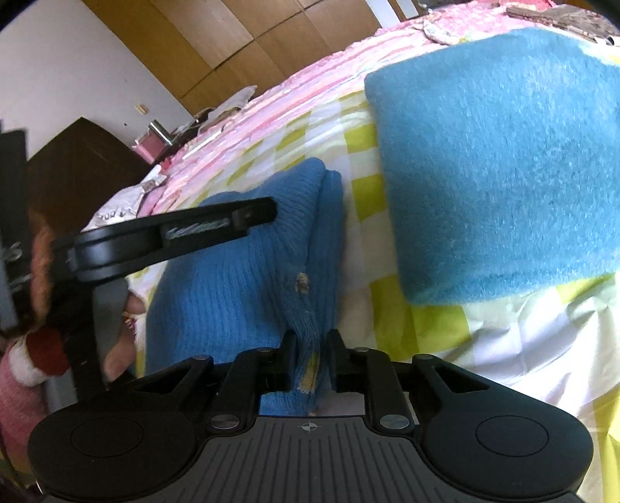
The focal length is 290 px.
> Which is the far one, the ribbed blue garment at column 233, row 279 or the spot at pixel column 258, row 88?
The spot at pixel column 258, row 88.
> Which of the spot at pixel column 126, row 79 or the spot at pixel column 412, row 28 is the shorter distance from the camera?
The spot at pixel column 412, row 28.
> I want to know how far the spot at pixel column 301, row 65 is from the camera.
176.6 cm.
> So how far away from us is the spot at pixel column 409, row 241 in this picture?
13.2 cm.
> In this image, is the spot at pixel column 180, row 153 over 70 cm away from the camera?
Yes.
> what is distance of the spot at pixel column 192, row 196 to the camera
59.8 cm.
